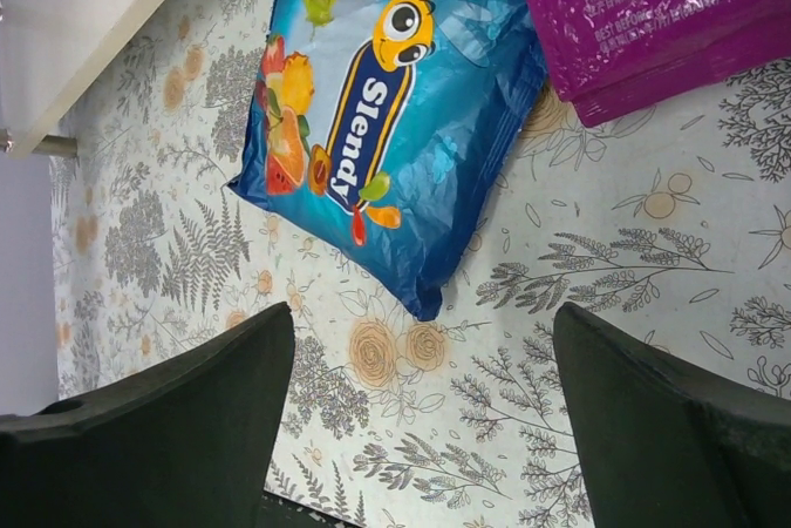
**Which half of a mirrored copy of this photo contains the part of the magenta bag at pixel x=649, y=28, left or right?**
Left

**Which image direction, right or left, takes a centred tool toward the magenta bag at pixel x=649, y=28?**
Right

